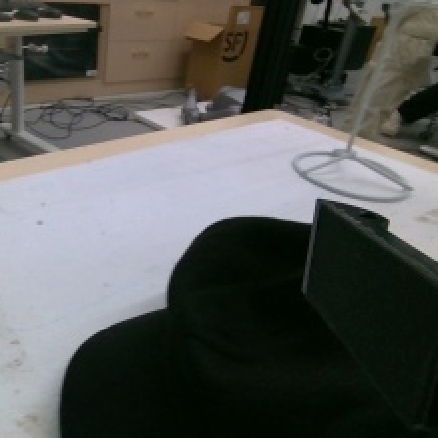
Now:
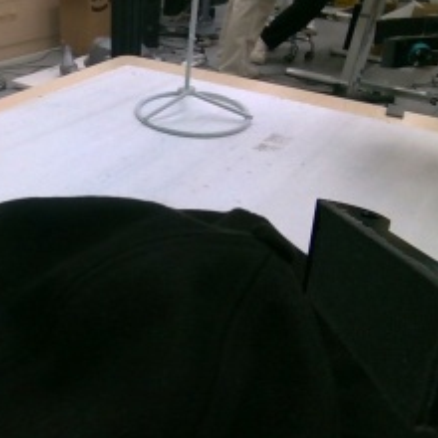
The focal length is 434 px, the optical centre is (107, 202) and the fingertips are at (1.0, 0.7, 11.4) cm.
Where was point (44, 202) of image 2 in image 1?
[271, 221]
